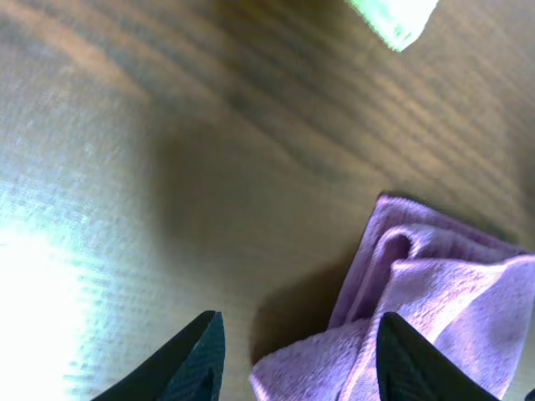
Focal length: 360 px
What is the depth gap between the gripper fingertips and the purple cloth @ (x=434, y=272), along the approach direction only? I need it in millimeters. 70 mm
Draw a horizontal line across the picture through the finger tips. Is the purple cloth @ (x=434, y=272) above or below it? above
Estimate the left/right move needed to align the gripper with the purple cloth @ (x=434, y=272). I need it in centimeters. right: 6.7 cm
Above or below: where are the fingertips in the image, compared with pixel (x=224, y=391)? above
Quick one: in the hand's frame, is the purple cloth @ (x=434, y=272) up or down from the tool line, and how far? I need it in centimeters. down: 3.5 cm
